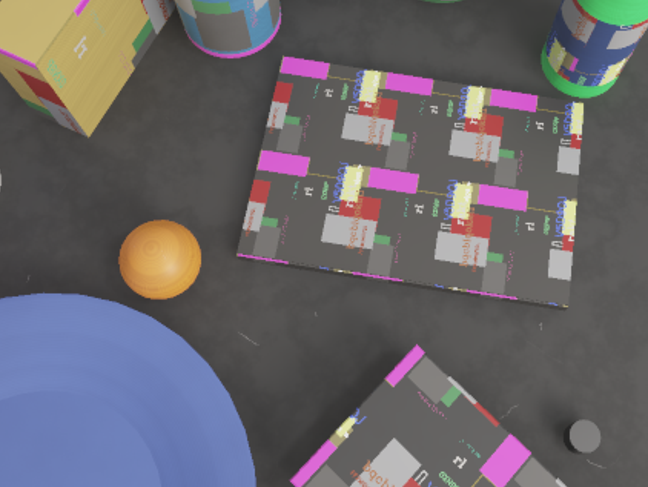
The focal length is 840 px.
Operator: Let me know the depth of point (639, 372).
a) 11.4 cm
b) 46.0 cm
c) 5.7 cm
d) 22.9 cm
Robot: b) 46.0 cm
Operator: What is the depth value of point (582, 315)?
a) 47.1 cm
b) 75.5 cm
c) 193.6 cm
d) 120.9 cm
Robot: a) 47.1 cm
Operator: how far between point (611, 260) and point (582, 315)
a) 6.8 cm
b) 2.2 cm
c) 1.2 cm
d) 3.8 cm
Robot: d) 3.8 cm
